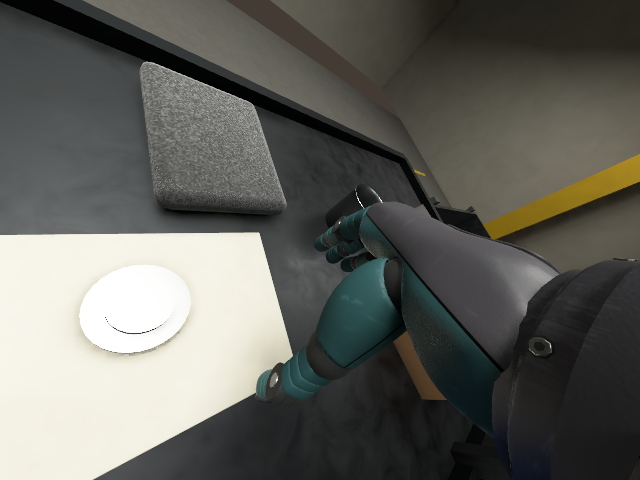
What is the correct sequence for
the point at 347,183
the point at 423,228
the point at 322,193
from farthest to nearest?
the point at 347,183 → the point at 322,193 → the point at 423,228

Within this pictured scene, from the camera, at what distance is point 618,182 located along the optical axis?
2.88 m

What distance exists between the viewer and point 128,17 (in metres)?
1.62

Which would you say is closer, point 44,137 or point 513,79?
point 44,137

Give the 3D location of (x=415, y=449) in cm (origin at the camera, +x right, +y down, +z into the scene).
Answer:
(17.6, 38.7, 41.9)

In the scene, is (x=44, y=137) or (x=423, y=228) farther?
(x=44, y=137)

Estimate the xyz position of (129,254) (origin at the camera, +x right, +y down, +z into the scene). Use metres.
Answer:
(-0.239, 0.018, 0.284)

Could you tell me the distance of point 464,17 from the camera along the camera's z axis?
453.2cm

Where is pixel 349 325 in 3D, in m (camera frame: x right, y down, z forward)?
(0.011, 0.031, 0.083)

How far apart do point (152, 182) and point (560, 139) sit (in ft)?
17.96

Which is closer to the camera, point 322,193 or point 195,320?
point 195,320

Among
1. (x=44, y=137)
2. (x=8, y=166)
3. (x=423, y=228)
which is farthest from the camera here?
(x=44, y=137)

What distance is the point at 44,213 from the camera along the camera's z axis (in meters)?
0.26

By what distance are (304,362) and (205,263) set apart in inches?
11.27

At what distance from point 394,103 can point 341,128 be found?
6.01 m

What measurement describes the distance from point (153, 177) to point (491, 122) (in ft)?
18.58

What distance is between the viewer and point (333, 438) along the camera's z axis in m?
0.34

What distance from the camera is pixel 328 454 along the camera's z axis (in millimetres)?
324

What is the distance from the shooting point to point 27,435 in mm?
187

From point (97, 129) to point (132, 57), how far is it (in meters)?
0.21

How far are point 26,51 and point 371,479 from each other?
799 mm

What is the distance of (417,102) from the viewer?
5257mm

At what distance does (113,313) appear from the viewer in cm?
23.8
